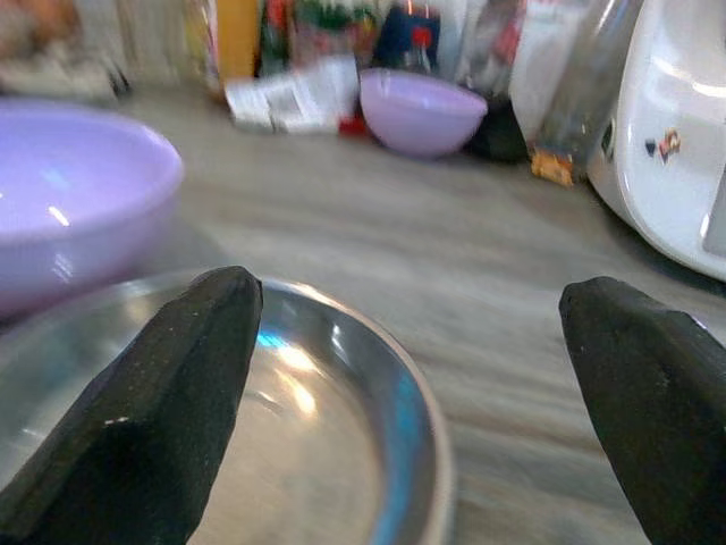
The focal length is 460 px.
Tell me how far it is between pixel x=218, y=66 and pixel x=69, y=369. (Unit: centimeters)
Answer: 41.7
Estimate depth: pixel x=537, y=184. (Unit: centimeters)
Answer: 50.2
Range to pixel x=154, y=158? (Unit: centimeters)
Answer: 24.5
